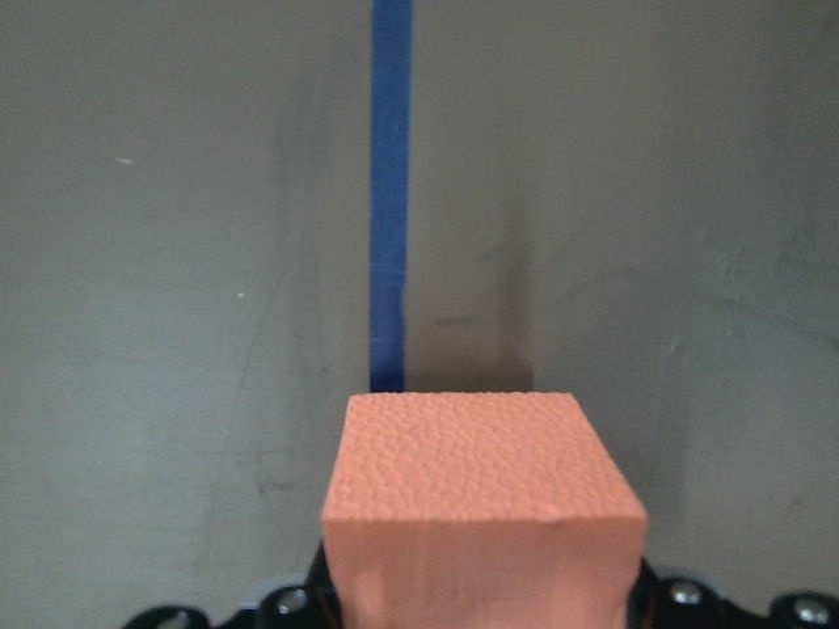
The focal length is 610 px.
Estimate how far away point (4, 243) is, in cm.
15.9
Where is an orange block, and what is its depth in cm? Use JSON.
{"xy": [481, 510], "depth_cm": 10.8}
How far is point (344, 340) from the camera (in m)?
0.167
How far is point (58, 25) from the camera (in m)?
0.148
